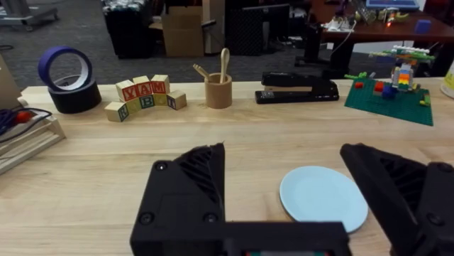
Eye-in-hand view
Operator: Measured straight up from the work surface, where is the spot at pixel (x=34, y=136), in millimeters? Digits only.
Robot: 24
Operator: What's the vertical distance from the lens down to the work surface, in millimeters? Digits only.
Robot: 296
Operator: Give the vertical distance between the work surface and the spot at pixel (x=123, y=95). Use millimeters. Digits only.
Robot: 46
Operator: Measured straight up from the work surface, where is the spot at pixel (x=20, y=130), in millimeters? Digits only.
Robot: 39
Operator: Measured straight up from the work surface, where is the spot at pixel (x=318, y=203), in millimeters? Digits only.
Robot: 0
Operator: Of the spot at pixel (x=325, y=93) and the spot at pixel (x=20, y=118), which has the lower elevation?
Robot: spot at pixel (x=325, y=93)
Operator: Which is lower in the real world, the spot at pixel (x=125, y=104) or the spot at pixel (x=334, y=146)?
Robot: spot at pixel (x=334, y=146)
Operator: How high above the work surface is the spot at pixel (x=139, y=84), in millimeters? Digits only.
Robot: 58
